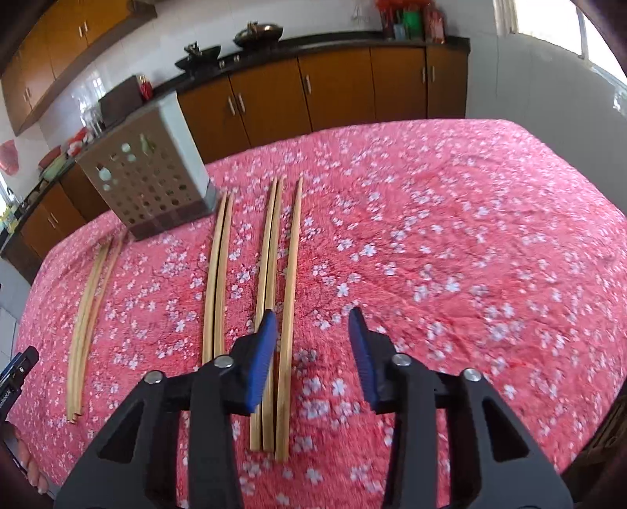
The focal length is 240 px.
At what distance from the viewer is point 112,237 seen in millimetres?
275

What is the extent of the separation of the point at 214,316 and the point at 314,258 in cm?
8.9

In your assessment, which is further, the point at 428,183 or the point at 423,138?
the point at 423,138

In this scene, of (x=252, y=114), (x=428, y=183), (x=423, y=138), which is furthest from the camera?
(x=252, y=114)

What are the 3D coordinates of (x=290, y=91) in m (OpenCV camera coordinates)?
(-0.119, -0.881, 1.090)

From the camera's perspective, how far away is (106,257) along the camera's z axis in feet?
0.818

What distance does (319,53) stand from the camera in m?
0.946

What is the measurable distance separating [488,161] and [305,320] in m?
0.311

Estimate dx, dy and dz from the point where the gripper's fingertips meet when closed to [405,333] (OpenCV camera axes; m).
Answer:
(0.056, 0.012, 0.007)

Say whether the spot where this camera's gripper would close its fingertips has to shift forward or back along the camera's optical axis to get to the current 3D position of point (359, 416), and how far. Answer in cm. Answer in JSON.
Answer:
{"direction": "back", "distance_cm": 1.9}

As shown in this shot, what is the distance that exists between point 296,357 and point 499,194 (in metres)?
0.257

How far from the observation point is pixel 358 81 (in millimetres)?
1092

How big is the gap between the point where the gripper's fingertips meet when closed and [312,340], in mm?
24

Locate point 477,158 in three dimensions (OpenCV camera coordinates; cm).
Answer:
(22.4, -13.0, 25.4)

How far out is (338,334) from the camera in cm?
14.5

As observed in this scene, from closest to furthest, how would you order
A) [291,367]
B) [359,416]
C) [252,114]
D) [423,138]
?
1. [359,416]
2. [291,367]
3. [423,138]
4. [252,114]

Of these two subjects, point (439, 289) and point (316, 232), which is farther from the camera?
point (316, 232)

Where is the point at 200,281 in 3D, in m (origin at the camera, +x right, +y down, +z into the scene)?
(-0.096, 0.023, 0.192)

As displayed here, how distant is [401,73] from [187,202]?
4.789ft

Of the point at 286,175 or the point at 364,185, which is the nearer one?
the point at 364,185

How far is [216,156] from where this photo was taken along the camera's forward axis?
1.280m

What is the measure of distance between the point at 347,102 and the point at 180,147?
1303 millimetres

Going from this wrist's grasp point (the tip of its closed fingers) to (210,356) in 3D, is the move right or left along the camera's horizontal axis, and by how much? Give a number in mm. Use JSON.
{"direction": "left", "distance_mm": 70}

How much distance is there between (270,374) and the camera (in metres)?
0.132

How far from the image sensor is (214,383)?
0.063m

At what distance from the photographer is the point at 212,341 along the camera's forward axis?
0.499ft

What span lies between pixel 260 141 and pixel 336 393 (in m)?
1.411
